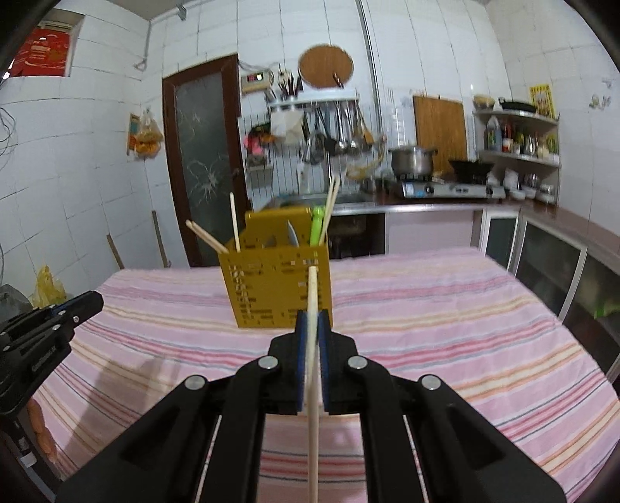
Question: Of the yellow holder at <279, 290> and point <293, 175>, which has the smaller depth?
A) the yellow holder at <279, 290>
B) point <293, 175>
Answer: A

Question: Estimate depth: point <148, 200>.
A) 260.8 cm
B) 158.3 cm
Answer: B

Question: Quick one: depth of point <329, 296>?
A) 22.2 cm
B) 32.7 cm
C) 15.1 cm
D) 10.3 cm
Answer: B

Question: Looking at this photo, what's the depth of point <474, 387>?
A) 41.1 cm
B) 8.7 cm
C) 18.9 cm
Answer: C

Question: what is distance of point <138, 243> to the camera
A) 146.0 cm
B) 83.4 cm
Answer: A

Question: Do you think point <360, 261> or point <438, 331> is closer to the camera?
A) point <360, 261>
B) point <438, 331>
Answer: B

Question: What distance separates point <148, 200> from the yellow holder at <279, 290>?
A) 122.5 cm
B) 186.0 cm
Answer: B

